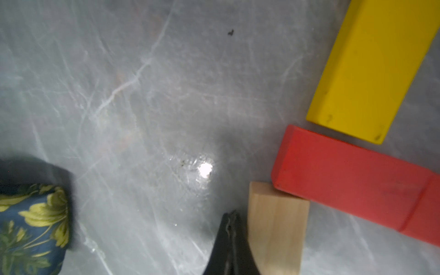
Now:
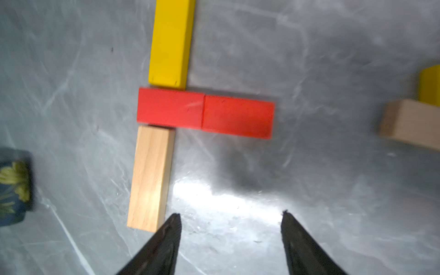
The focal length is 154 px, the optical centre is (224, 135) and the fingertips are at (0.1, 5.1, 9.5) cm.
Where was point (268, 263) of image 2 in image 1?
out of view
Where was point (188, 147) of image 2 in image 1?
[333, 228]
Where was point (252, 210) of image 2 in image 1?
out of view
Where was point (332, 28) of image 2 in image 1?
out of view
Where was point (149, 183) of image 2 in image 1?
out of view
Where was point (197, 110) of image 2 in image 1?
[407, 198]
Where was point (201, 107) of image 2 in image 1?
[416, 195]
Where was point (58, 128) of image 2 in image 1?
[116, 148]
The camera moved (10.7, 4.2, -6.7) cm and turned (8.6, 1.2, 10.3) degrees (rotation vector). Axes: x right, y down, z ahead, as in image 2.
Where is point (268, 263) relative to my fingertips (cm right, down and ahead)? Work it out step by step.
Same point in image 1: out of view, so can't triangulate
Depth ≈ 14.8 cm
Right of the camera ≈ 4.3 cm
Down from the camera ≈ 11.5 cm
From the fingertips = (right, down, depth) - fingertips = (4.3, 11.5, 14.8) - (0.1, 5.1, 9.5) = (4.2, 6.4, 5.3) cm
Between the fingers? no
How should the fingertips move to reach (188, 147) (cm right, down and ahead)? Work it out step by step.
Same point in image 1: (333, 228)
Lens distortion: small
With the camera's turn undone = (333, 228) rotated by (-8.6, -1.2, -10.3) degrees = (357, 237)
Disparity in x = 357 - 188 = 169 px
Pixels from centre = 357 - 224 = 133 px
Depth = (focal length · move right - pixels from centre · move ahead) / disparity = (154 · 10.7 - 133 · (-6.7)) / 169 = (1647.8 - (-891.1)) / 169 = 2538.9 / 169 = 15.0 cm
Right of the camera = (x - centre x) · depth / focal length = (188 - 224) · 15.0 / 154 = -3.5 cm
Down from the camera = (y - centre y) · depth / focal length = (147 - 135) · 15.0 / 154 = 1.2 cm
From the fingertips = (right, down, depth) - fingertips = (-3.5, 1.2, 15.0) - (0.1, 5.1, 9.5) = (-3.6, -3.9, 5.5) cm
Between the fingers? no
